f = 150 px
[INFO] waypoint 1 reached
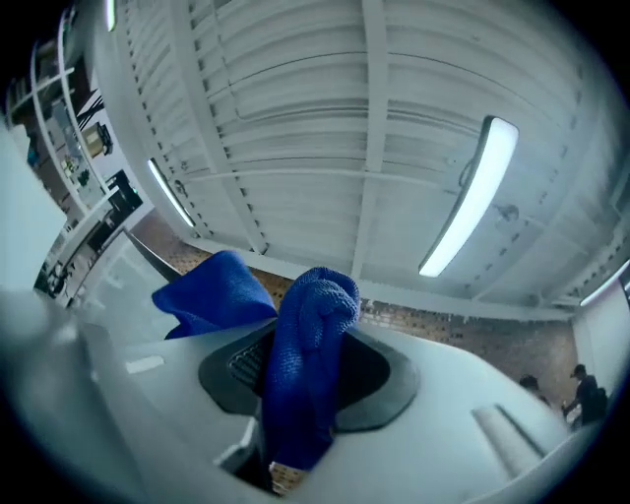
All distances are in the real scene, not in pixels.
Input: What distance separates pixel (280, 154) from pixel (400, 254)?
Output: about 1383mm
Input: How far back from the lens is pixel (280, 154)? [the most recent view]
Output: about 1022mm
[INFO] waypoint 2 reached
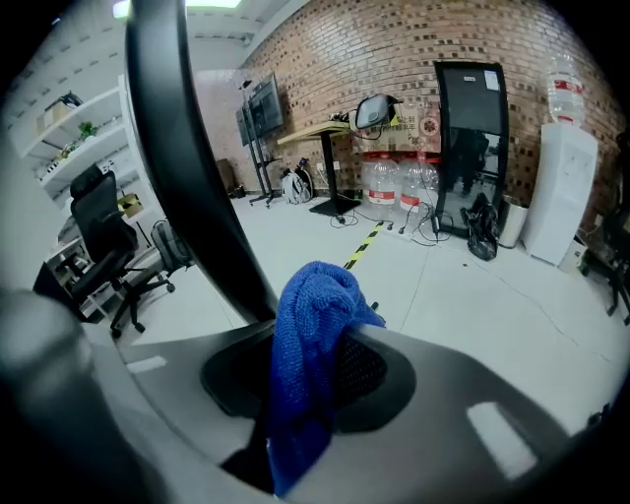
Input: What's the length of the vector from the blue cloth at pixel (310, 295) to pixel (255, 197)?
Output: about 2834mm
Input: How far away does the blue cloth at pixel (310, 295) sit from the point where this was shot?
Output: about 85mm
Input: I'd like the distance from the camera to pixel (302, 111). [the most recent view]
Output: about 1233mm
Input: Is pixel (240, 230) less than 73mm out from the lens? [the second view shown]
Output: no
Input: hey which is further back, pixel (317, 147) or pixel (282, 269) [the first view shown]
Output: pixel (282, 269)
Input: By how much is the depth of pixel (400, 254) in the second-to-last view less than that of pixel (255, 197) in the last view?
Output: 1198mm
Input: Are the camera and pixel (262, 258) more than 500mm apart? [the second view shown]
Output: yes
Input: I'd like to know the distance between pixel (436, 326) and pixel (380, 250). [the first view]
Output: about 966mm
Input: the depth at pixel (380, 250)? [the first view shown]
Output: about 1388mm
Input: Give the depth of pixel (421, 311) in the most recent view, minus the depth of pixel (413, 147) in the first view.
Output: -246mm
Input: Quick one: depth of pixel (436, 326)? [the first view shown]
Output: about 1133mm
